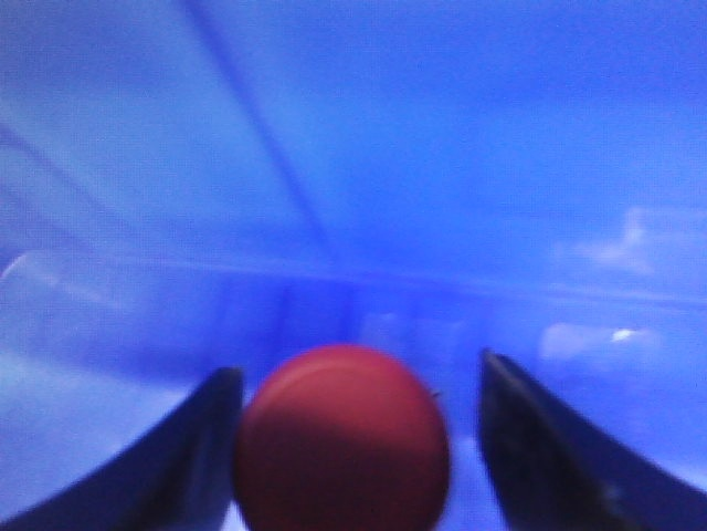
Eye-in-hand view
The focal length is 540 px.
Along the camera's viewing axis, the dark red mushroom-shaped button is 4 inches out.
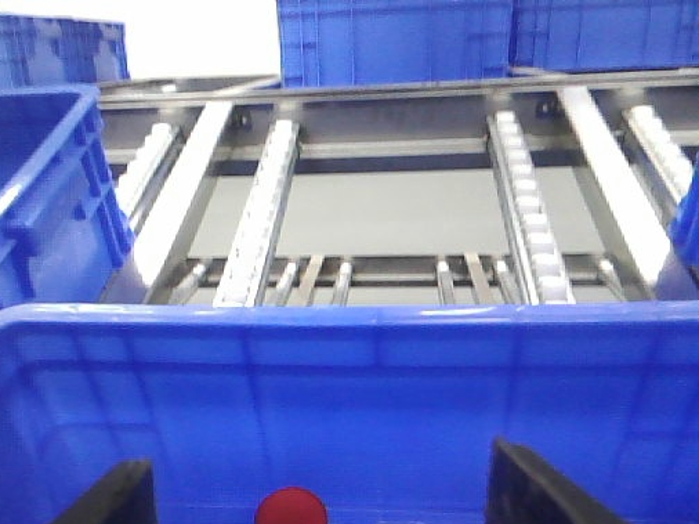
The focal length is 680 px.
Along the camera's viewing axis, the dark red mushroom-shaped button is 14 inches out.
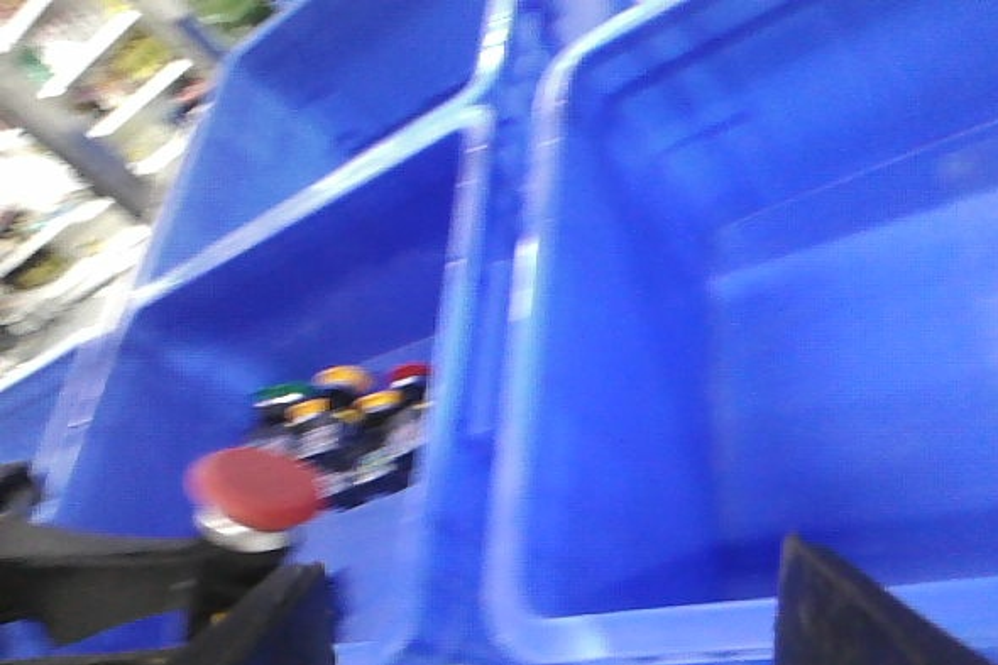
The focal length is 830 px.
Along the camera's viewing axis, the dark red mushroom-shaped button at column 261, row 489 is 10 inches out.
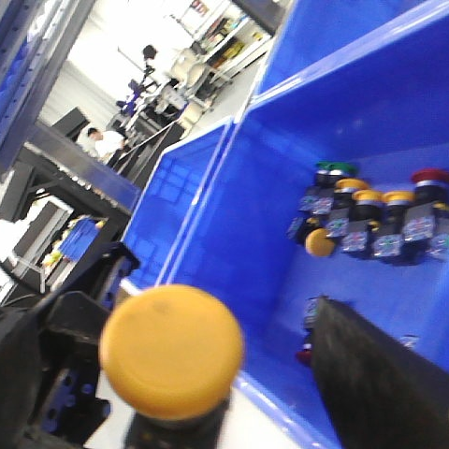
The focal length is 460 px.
Along the camera's viewing axis, the yellow-orange mushroom-shaped button at column 172, row 346 is 5 inches out.
